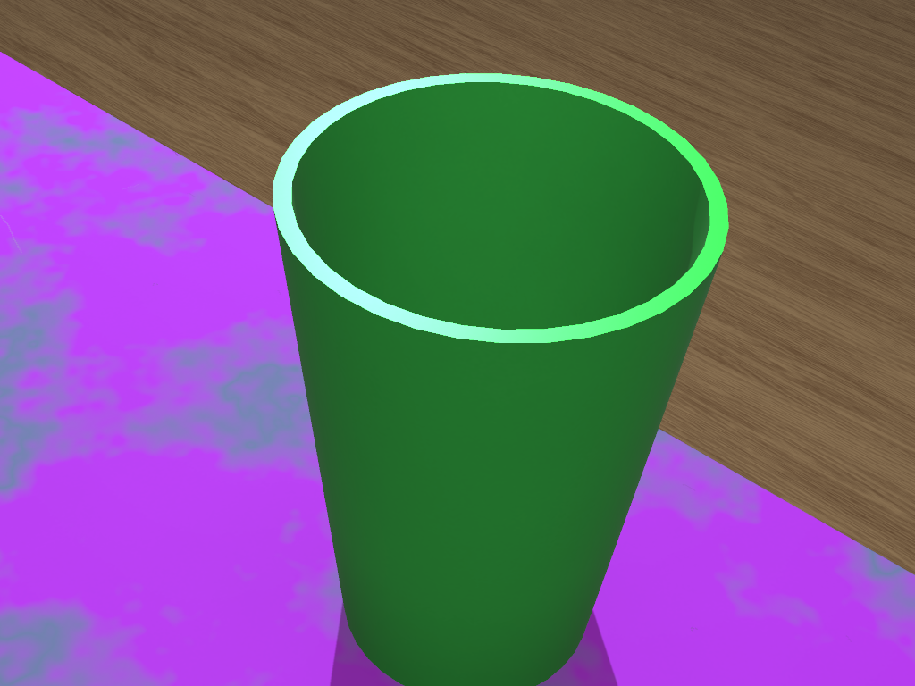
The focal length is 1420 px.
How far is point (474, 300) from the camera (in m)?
0.28
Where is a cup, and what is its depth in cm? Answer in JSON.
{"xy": [481, 422], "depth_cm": 21.8}
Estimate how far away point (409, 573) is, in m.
0.25
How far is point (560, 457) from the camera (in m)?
0.23
